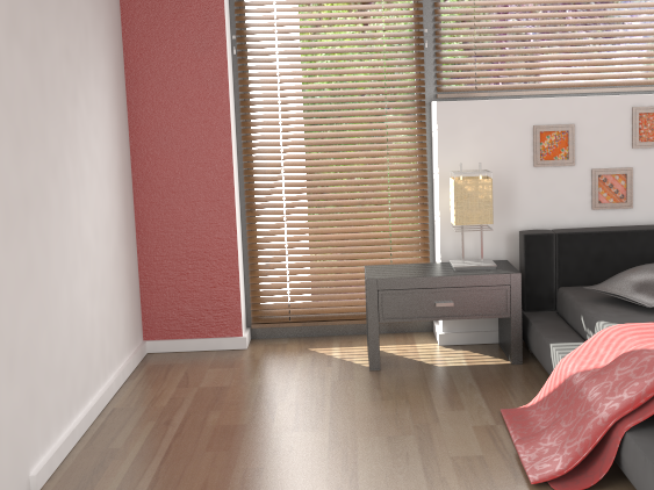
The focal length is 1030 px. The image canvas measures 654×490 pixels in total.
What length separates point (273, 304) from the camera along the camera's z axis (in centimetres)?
539

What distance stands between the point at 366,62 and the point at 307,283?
118 centimetres

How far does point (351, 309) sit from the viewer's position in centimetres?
537

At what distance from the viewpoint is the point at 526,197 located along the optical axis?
5002 millimetres

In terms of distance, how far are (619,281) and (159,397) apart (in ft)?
6.66

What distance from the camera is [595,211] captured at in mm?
5007

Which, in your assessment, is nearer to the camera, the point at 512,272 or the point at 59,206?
the point at 59,206

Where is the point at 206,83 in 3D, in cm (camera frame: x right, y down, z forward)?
(-59, -79, 505)

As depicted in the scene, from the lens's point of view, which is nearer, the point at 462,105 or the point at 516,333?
the point at 516,333

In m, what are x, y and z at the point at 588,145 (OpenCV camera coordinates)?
(1.27, -0.48, 4.96)

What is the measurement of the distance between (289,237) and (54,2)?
1889mm

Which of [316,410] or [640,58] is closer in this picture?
[316,410]

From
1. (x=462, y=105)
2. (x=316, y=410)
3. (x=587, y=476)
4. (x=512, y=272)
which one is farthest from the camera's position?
(x=462, y=105)

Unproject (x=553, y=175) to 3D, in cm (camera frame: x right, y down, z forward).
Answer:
(111, -34, 498)

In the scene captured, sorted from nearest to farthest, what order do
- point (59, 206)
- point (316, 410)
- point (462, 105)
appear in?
point (59, 206) < point (316, 410) < point (462, 105)

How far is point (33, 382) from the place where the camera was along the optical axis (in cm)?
342

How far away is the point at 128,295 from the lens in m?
4.93

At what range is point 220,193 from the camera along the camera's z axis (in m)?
5.12

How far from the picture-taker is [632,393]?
318cm

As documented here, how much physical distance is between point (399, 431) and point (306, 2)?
2365 mm

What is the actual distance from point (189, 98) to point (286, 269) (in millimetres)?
1007

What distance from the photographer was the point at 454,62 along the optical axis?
5184 millimetres

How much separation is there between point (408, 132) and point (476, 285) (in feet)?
3.32
